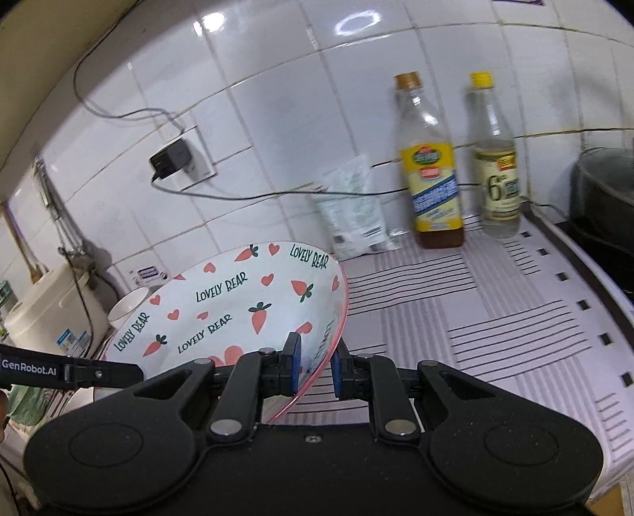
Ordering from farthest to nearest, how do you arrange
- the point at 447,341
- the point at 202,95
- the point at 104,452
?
the point at 202,95 > the point at 447,341 > the point at 104,452

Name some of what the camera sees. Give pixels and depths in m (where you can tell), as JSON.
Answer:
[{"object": "white pouch", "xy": [353, 206], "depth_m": 0.429}, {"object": "yellow-labelled bottle", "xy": [431, 175], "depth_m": 0.359}, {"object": "clear bottle", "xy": [495, 166]}, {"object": "cream appliance", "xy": [56, 309]}]

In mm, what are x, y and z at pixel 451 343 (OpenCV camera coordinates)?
(148, 72, 285)

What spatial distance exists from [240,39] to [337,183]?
27.9 centimetres

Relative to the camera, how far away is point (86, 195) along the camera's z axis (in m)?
0.500

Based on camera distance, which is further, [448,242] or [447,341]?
[448,242]

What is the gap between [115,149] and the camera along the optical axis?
1.444 ft

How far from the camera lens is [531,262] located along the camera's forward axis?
1.057 feet

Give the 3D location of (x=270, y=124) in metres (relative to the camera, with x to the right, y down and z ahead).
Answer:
(-0.065, -0.232, 0.413)

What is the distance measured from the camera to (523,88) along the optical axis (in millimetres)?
316

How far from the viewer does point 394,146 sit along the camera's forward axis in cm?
41.5

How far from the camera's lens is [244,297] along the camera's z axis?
23.2 cm

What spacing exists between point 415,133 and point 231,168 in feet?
0.967

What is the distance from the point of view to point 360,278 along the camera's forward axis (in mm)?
434

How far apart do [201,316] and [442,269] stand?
0.313 metres

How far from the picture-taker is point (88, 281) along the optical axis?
22.31 inches

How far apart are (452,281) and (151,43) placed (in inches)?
23.73

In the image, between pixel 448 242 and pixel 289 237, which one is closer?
pixel 448 242
